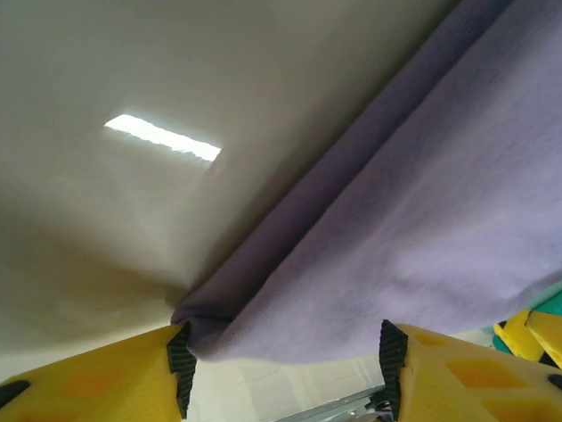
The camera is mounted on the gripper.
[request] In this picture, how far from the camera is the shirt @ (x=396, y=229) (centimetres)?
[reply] Its depth is about 10.6 centimetres.
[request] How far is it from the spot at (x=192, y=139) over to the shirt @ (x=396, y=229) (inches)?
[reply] About 2.8 inches.
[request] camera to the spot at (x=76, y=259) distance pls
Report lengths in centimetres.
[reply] Looks like 6.9 centimetres.
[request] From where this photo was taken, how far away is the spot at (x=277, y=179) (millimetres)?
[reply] Looks like 76 millimetres.
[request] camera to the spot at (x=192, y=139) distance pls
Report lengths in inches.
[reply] Estimated at 2.4 inches.
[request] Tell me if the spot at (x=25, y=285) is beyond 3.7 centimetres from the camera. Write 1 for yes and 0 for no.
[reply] 1
